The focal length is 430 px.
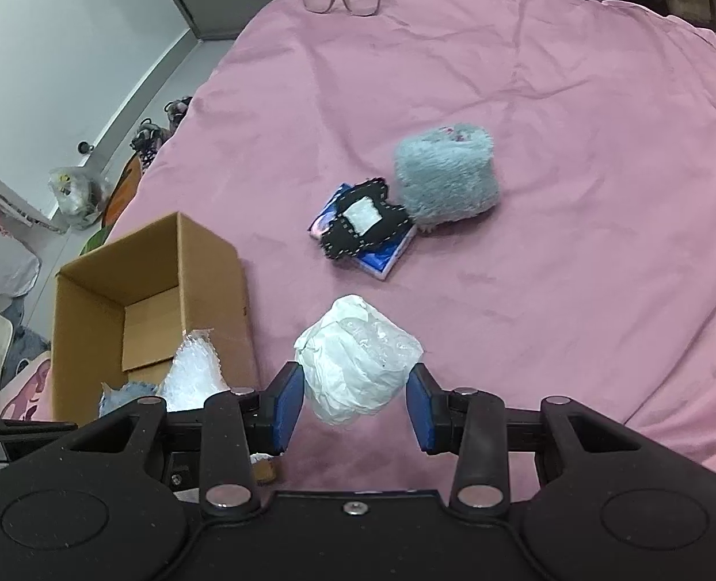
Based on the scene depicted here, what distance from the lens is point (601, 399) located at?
0.824 ft

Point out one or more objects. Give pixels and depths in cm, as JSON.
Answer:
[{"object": "pink bedspread", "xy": [602, 178], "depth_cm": 31.5}, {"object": "grey fluffy pouch", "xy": [444, 175], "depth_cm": 28.5}, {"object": "box", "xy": [148, 287], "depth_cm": 38.1}, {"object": "blue packet", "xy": [384, 258], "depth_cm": 32.8}]

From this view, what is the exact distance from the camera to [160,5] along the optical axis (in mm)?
1237

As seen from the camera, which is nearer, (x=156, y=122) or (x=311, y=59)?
(x=311, y=59)

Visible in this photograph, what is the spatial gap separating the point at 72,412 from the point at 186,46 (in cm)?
161.4

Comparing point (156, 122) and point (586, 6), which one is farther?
point (156, 122)

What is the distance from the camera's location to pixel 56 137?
1078 mm

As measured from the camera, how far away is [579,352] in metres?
0.270

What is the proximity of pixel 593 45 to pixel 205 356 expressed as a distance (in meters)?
0.484

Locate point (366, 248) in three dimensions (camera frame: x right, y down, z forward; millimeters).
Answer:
(6, -31, 323)

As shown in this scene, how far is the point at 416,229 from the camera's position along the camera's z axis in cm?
33.5

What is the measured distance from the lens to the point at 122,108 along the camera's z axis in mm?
1259

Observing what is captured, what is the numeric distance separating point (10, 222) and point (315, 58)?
63.24 inches

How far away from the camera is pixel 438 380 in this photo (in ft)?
0.970

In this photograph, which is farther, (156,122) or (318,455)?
(156,122)

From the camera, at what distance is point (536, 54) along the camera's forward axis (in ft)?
1.265

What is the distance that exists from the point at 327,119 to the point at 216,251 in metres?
0.188

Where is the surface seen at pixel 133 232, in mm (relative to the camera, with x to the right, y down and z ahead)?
(-178, -45, 306)
